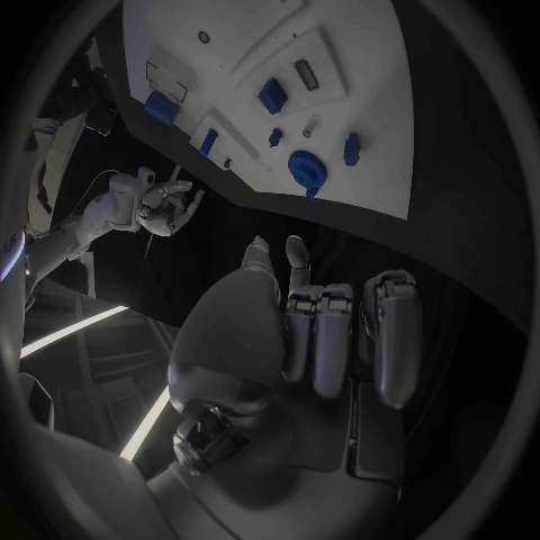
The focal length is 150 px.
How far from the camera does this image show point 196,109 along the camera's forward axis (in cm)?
17.8

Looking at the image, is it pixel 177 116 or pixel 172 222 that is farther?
pixel 172 222

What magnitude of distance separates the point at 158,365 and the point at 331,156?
109.78 inches

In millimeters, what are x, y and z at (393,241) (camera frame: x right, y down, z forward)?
(222, -42, 227)

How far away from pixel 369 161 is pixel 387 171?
0.074 feet

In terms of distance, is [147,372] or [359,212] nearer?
[359,212]

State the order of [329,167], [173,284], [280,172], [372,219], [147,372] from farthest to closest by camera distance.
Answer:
1. [147,372]
2. [173,284]
3. [280,172]
4. [372,219]
5. [329,167]

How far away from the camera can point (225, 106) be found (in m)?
0.158

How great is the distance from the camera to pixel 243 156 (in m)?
0.247

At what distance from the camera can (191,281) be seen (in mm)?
1042

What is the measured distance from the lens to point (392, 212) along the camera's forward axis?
0.572ft

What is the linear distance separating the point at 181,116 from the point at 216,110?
10.5 cm

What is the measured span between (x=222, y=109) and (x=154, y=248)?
104.0 cm

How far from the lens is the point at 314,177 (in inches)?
7.78

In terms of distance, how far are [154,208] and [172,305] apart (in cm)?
101.7

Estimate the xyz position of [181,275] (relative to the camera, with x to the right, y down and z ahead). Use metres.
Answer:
(-0.661, 0.029, 1.003)

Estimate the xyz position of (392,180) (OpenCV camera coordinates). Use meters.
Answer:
(0.138, -0.083, 0.132)

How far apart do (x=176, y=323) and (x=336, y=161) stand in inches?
55.42

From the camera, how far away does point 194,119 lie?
0.204 metres

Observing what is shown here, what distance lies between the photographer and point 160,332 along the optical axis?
1.929 metres

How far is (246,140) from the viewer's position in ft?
0.705

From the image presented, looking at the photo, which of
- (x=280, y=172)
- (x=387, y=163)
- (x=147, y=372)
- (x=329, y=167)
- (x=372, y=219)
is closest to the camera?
(x=387, y=163)

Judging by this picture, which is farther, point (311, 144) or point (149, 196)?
point (149, 196)
